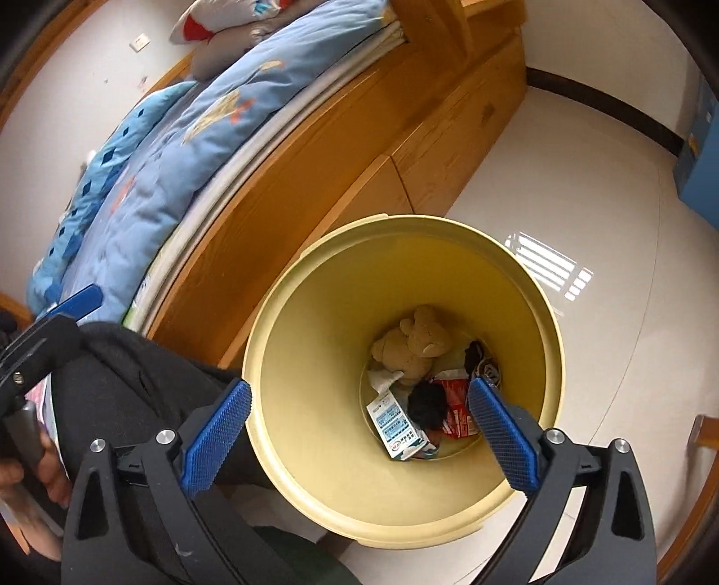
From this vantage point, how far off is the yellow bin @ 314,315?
321 mm.

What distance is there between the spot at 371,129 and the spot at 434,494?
434 mm.

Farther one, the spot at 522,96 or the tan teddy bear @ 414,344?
The spot at 522,96.

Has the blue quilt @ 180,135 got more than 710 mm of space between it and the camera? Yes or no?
No.

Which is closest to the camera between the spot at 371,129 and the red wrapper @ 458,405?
The spot at 371,129.

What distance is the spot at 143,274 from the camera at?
239 mm.

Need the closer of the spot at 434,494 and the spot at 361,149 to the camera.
The spot at 434,494.

